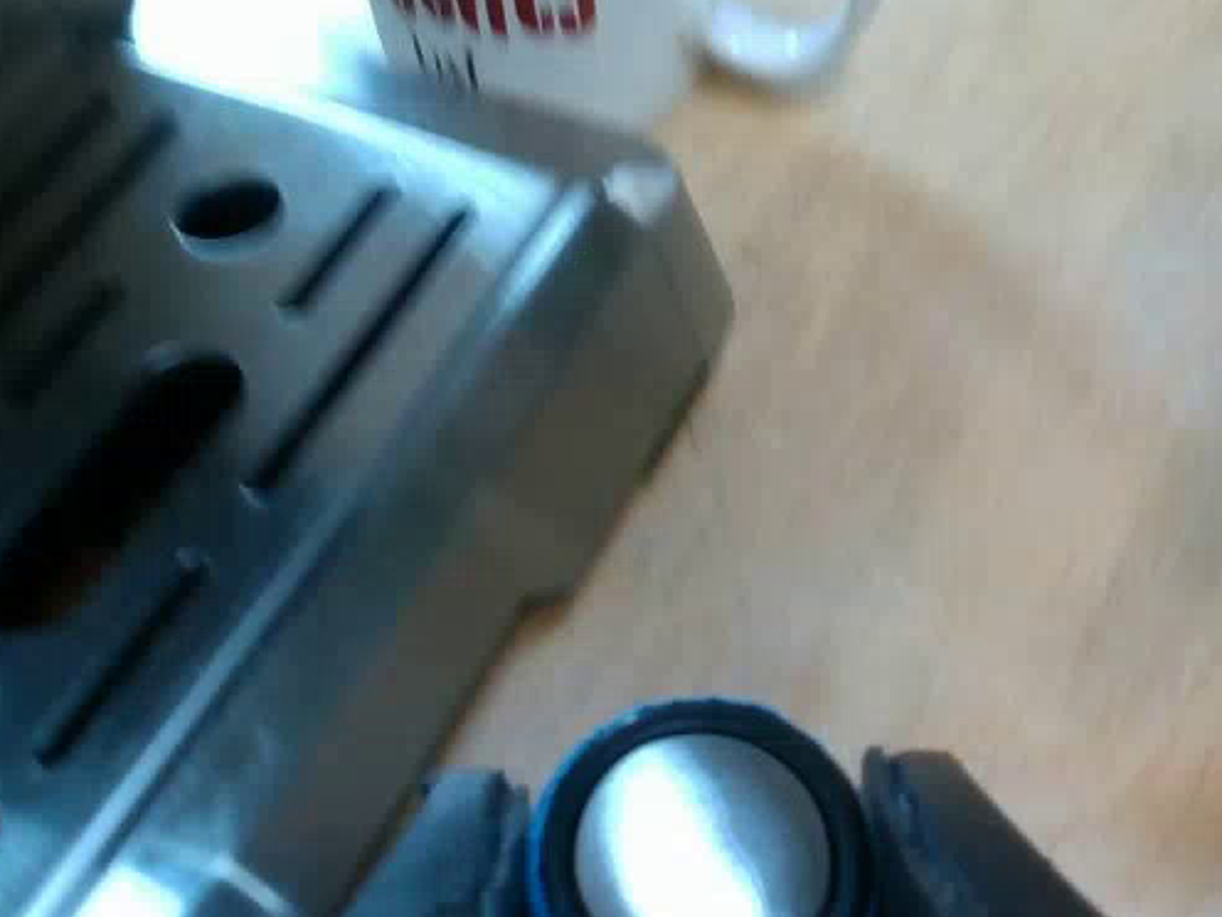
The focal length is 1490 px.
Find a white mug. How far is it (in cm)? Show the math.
Location: (592, 16)
Edges: (375, 22), (865, 22)
Size in the image = 865 − 375 = 490 px
True size ≈ 10.8 cm
Depth = focal length × true size ÷ size in the image = 1490 × 10.8 ÷ 490 = 32.8 cm
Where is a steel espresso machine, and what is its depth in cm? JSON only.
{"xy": [252, 395], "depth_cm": 23.7}
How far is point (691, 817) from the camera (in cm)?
10.6
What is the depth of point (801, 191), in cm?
33.3
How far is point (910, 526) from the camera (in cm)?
28.1
